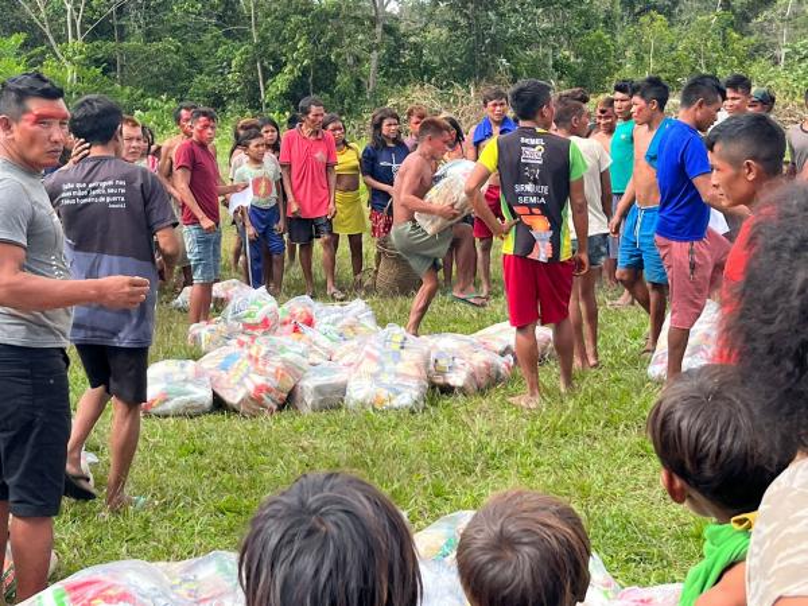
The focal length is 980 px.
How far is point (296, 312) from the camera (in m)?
7.652
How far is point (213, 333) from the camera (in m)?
7.246
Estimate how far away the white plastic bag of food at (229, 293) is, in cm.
871.9
